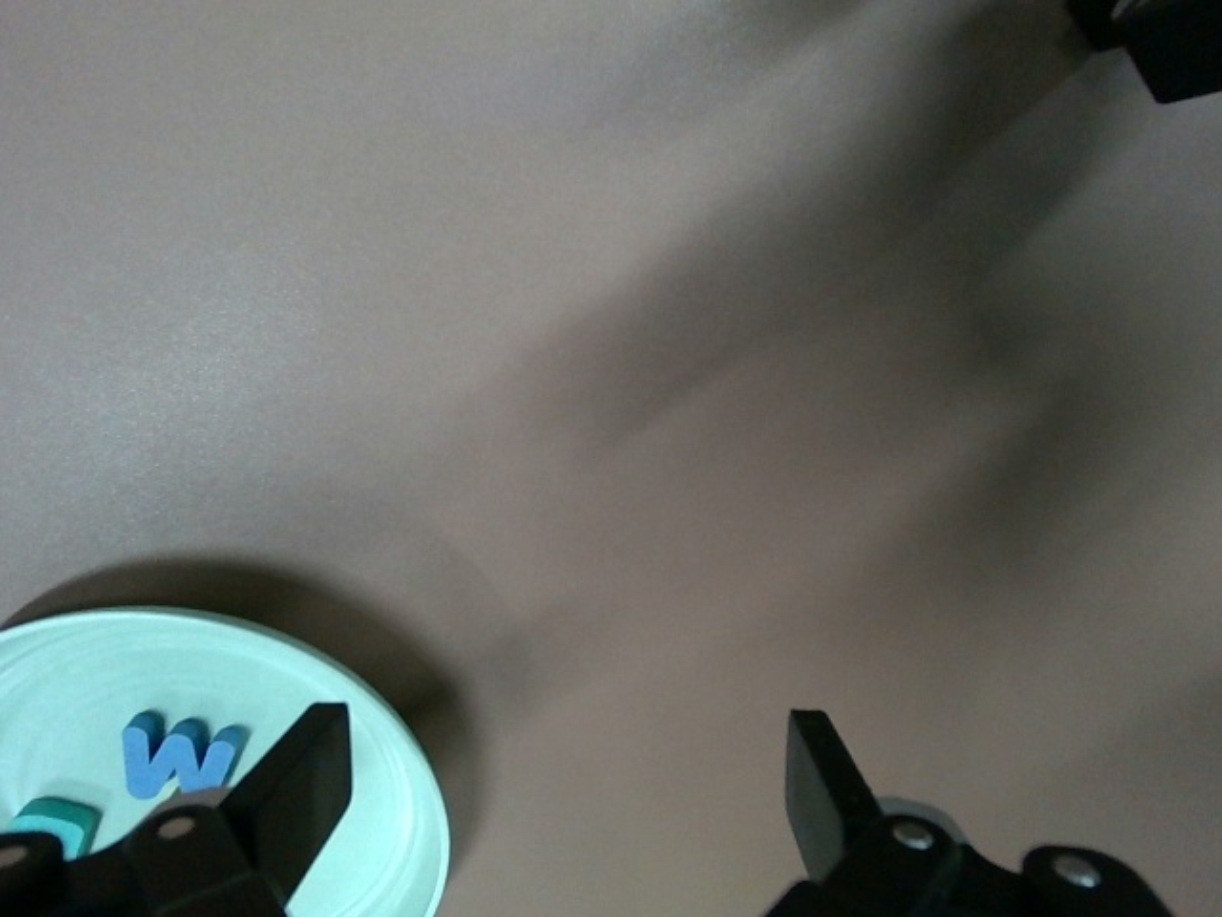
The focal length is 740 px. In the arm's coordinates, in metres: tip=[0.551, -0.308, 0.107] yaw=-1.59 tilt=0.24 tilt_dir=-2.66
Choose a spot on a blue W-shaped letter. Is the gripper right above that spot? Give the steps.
Blue W-shaped letter: at (201, 763)
Spot straight below the gripper: (551, 544)
Gap right in the image ≈ -0.135 m
Gap up in the image ≈ -0.076 m
Image right, in the arm's axes = (cos(yaw), sin(yaw)) = (cos(-1.59), sin(-1.59)) = (-0.019, -1.000)
Image up, in the arm's axes = (-sin(yaw), cos(yaw)) = (1.000, -0.019)
Move = gap right * image right + gap up * image up = -0.135 * (-0.019, -1.000) + (-0.076) * (1.000, -0.019) = (-0.073, 0.136) m
New position = tip + move = (0.551, -0.308) + (-0.073, 0.136) = (0.478, -0.172) m
Length of the move = sqrt((-0.073)^2 + 0.136^2) = 0.154 m
Lined up (within 0.02 m)? 0.154 >= 0.02, so no
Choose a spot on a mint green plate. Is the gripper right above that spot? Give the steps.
Mint green plate: at (79, 673)
Spot straight below the gripper: (551, 544)
Gap right in the image ≈ -0.169 m
Gap up in the image ≈ -0.035 m
Image right, in the arm's axes = (cos(yaw), sin(yaw)) = (cos(-1.59), sin(-1.59)) = (-0.019, -1.000)
Image up, in the arm's axes = (-sin(yaw), cos(yaw)) = (1.000, -0.019)
Move = gap right * image right + gap up * image up = -0.169 * (-0.019, -1.000) + (-0.035) * (1.000, -0.019) = (-0.032, 0.170) m
New position = tip + move = (0.551, -0.308) + (-0.032, 0.170) = (0.519, -0.138) m
Length of the move = sqrt((-0.032)^2 + 0.170^2) = 0.173 m
Lined up (within 0.02 m)? 0.173 >= 0.02, so no
